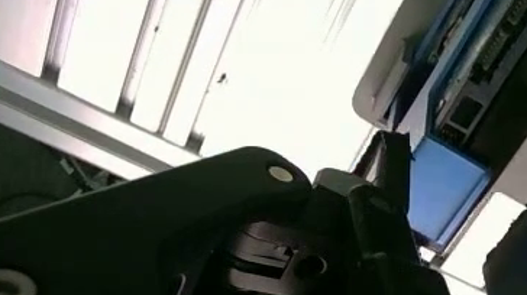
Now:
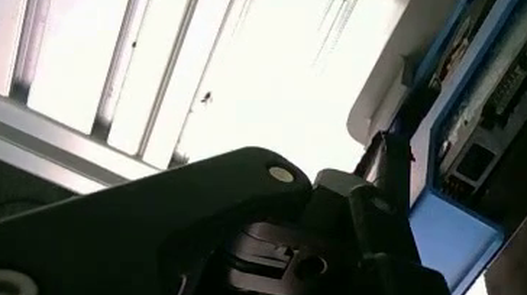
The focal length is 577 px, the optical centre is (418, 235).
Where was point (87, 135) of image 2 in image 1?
[112, 113]
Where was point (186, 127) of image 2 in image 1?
[202, 107]
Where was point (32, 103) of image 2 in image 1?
[62, 84]
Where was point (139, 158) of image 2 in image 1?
[160, 135]
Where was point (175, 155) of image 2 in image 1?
[193, 133]
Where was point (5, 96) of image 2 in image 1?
[37, 77]
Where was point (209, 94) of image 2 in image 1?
[224, 76]
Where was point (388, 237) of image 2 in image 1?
on the gripper
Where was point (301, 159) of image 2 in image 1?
[310, 136]
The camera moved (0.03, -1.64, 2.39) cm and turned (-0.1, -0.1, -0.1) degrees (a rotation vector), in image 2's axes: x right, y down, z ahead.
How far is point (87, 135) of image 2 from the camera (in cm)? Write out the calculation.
Same point in image 1: (112, 113)
Lens distortion: small
With the camera's turn undone = (112, 113) rotated by (0.1, 0.1, 0.1) degrees = (113, 112)
Disparity in x = 113 - 87 = 26 px
Pixels from centre = 113 - 418 = -305 px
Depth = (focal length × move right - pixels from centre × move ahead) / disparity = (577 × 0.03 - (-305) × 2.39) / 26 = (17.31 - (-728.95)) / 26 = 746.26 / 26 = 28.7 cm
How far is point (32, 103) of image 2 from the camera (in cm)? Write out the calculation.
Same point in image 1: (62, 84)
Lens distortion: too large to triangulate
Depth ≈ 28.0 cm
